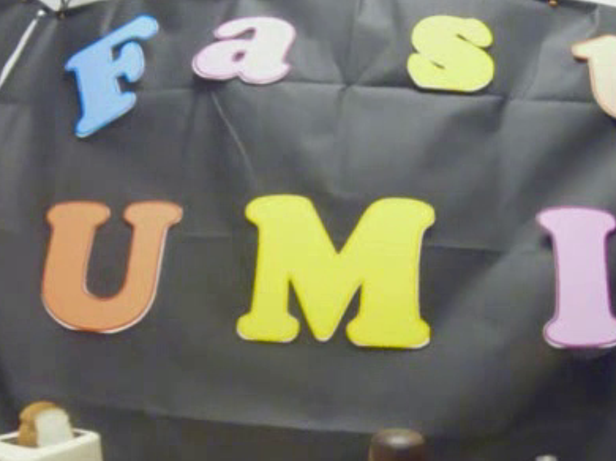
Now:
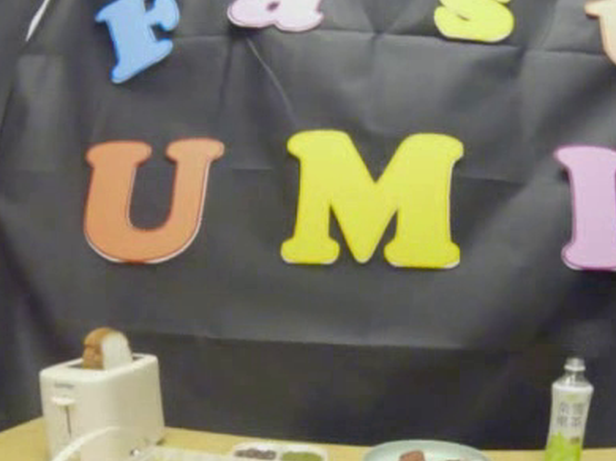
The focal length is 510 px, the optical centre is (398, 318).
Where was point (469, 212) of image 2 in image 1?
[441, 285]
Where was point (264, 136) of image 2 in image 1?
[223, 200]
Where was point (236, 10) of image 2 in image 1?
[201, 60]
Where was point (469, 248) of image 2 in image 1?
[440, 326]
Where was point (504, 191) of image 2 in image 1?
[481, 261]
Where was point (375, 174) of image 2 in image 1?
[337, 244]
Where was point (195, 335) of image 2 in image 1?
[147, 411]
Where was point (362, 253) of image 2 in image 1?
[323, 331]
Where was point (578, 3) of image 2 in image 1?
[566, 45]
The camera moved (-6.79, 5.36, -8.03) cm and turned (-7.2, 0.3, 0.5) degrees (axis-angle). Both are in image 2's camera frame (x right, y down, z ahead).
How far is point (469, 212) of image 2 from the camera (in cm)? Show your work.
In image 1: (441, 285)
Lens distortion: too large to triangulate
Estimated depth ≈ 95.8 cm
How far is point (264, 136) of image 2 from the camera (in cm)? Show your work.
In image 1: (223, 200)
Lens distortion: too large to triangulate
Estimated depth ≈ 92.3 cm
